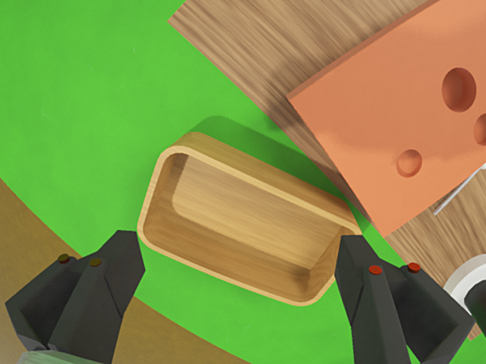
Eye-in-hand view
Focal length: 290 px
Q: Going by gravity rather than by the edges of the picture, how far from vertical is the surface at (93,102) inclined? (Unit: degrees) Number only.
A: 90
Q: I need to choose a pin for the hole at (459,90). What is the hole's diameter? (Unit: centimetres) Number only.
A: 3.3
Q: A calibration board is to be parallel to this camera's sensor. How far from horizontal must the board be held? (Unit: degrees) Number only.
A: 23
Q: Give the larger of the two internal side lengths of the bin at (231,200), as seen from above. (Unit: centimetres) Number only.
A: 15.3
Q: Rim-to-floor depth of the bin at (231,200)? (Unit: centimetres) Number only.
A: 3.7
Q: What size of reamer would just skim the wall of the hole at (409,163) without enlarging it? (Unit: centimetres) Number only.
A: 2.2
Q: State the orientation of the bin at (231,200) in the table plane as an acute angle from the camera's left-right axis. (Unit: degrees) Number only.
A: 25
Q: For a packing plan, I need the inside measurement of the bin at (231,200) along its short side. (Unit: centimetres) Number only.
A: 8.3
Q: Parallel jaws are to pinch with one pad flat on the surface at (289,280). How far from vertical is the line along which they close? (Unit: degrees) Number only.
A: 90
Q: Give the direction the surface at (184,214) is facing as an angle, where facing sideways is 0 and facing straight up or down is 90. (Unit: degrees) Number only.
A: 90
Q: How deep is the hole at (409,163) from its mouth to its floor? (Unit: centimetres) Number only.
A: 0.6
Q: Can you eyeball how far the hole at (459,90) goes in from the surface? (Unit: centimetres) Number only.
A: 1.8
